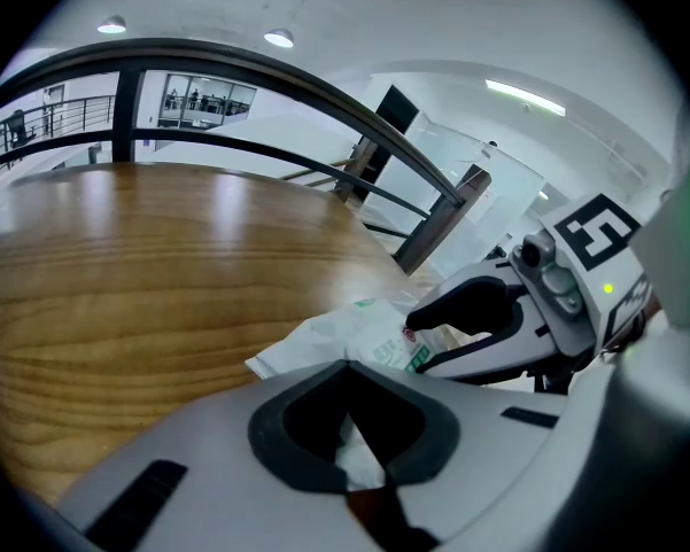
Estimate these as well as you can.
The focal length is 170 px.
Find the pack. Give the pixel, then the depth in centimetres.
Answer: [365, 336], 13.5 cm
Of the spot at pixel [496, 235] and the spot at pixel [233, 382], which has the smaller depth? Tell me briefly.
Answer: Looks like the spot at pixel [233, 382].
